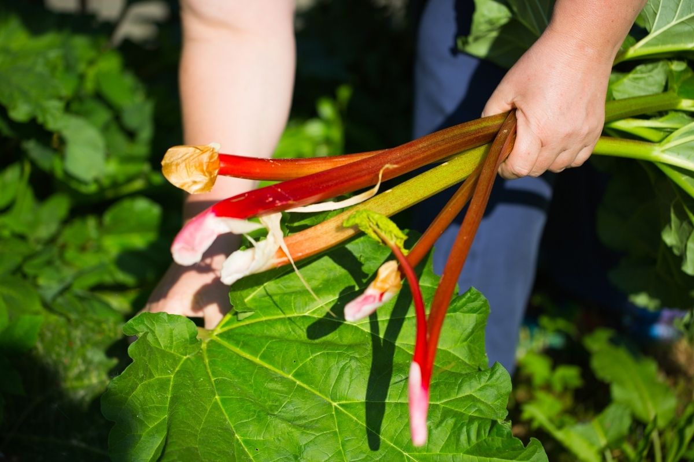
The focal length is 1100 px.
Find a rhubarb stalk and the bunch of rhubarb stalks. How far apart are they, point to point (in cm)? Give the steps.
Rhubarb stalk: pixel (468, 234), depth ≈ 70.6 cm
Bunch of rhubarb stalks: pixel (363, 215), depth ≈ 69.2 cm
Offset across the image ≈ 6.9 cm
Depth offset = 70.6 - 69.2 = 1.4 cm
Straight-line distance = √(offset across the image² + depth offset²) = √(6.9² + 1.4²) = 7.0 cm
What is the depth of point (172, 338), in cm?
74.7
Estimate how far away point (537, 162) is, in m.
0.760
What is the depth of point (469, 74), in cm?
99.4
